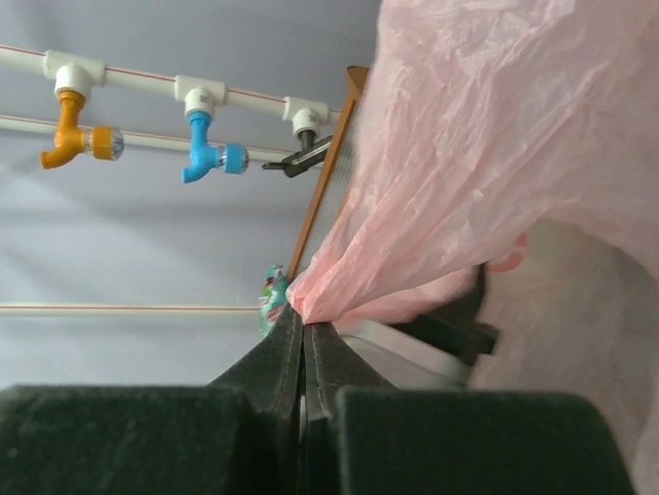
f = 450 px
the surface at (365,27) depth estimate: 71.2 centimeters
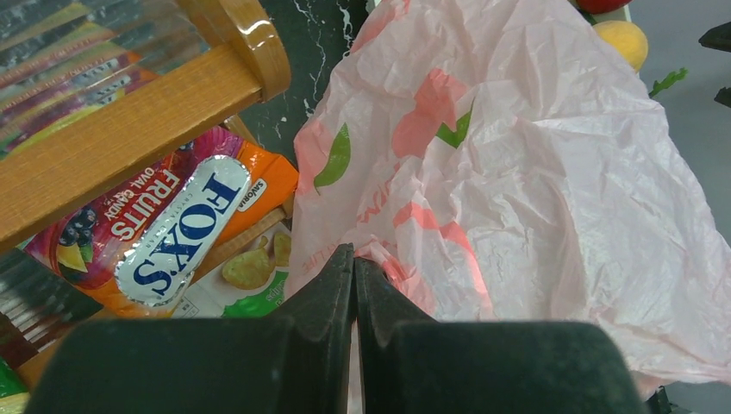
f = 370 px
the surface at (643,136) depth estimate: 20.2 centimeters
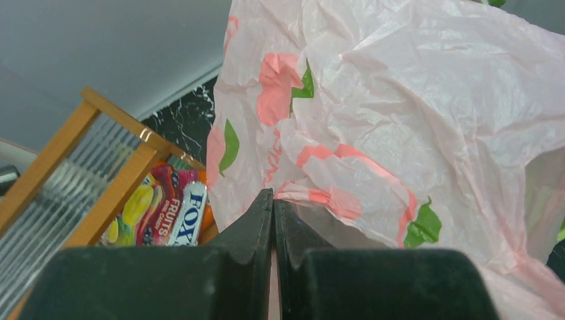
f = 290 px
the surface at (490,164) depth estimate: 11.5 centimeters
